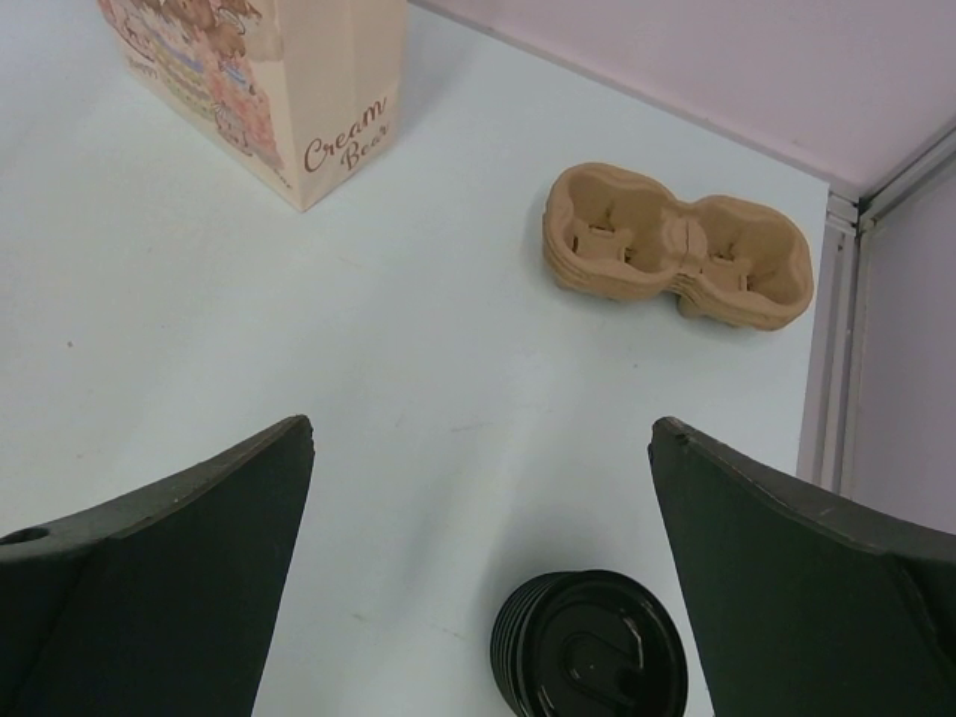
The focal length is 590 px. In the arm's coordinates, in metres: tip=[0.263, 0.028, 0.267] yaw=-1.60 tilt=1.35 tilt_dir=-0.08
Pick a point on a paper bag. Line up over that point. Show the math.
Paper bag: at (290, 81)
Going straight down, the gripper lands at: (411, 561)
Offset right in the picture ≈ -0.097 m
Offset up in the picture ≈ 0.263 m
Picture right, in the arm's axes = (cos(yaw), sin(yaw)) = (cos(-1.60), sin(-1.60)) = (-0.029, -1.000)
Picture up, in the arm's axes = (-sin(yaw), cos(yaw)) = (1.000, -0.029)
Move = offset right * picture right + offset up * picture up = -0.097 * (-0.029, -1.000) + 0.263 * (1.000, -0.029) = (0.266, 0.089) m
Target = tip + move = (0.263, 0.028) + (0.266, 0.089) = (0.529, 0.117) m
Distance to move = sqrt(0.266^2 + 0.089^2) = 0.280 m
Lined up before moving (within 0.02 m)? 0.280 >= 0.02, so no
